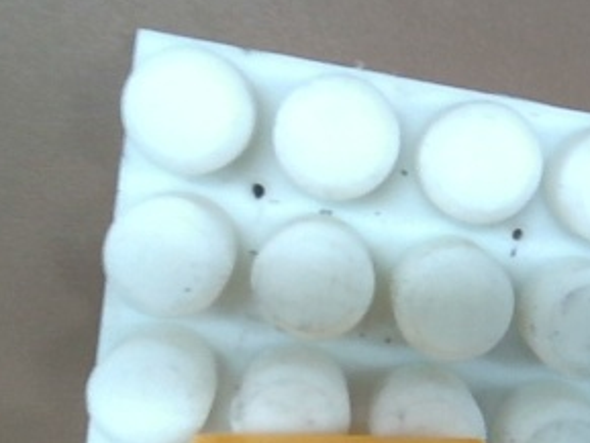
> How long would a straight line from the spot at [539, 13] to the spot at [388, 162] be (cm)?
6 cm.
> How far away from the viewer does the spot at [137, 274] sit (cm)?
17 cm.
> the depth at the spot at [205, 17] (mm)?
191 mm.
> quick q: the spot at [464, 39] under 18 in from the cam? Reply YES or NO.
YES.
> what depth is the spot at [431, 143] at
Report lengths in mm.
166 mm.
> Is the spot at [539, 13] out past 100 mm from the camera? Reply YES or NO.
YES.
